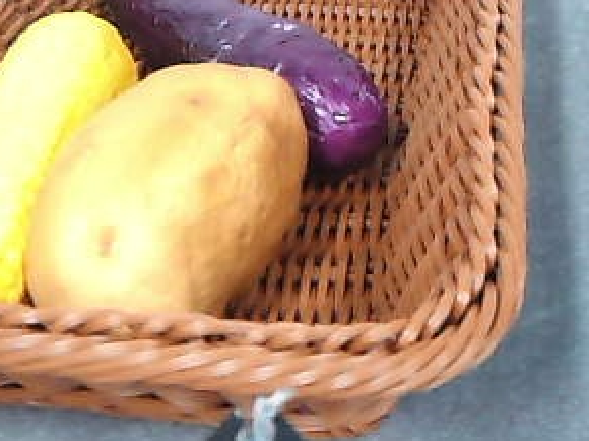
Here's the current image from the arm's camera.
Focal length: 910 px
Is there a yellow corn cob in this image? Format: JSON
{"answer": true}
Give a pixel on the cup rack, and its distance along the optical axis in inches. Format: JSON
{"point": null, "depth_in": null}
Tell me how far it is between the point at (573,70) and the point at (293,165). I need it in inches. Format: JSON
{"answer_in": 6.2}
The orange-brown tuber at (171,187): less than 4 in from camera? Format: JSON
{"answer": false}
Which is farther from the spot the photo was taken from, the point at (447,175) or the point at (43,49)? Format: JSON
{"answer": "point at (43,49)"}
